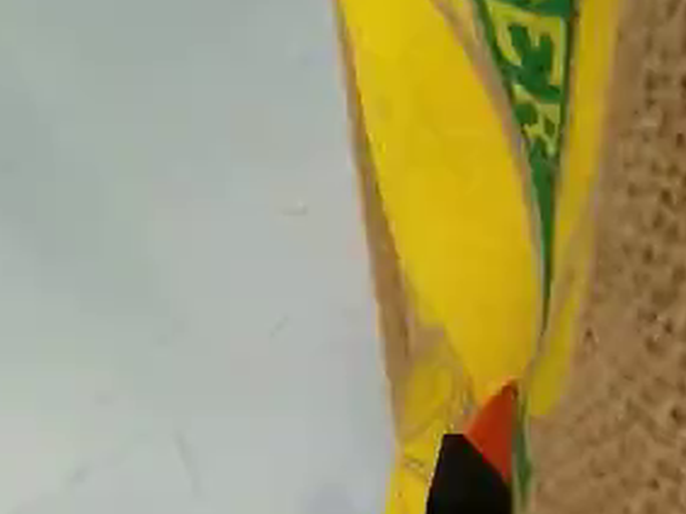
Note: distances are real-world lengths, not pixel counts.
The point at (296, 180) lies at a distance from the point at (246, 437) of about 295 millimetres.
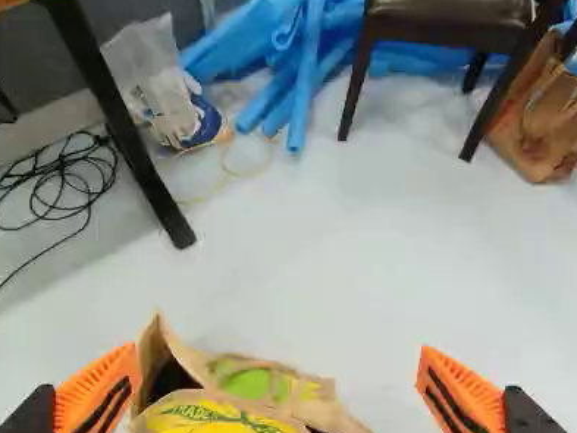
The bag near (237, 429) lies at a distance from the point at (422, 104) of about 1308 millimetres.
